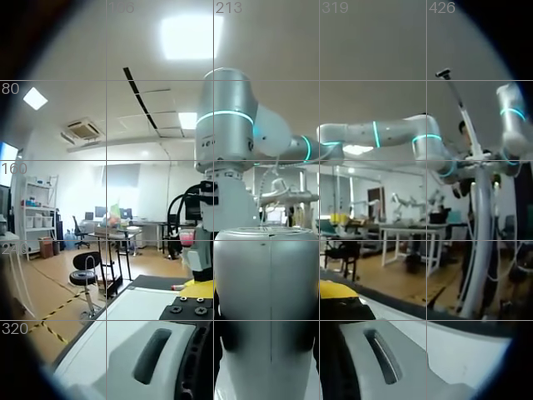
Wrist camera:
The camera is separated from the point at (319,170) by 465.4 centimetres.
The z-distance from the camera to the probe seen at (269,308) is 6.6 centimetres.
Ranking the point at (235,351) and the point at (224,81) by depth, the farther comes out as the point at (224,81).
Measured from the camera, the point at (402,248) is 311.4 centimetres away.
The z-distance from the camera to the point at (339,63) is 138.6 centimetres.
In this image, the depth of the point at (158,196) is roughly 392.5 centimetres.
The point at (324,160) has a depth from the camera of 56.6 centimetres.
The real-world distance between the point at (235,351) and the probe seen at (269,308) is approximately 3.8 centimetres.
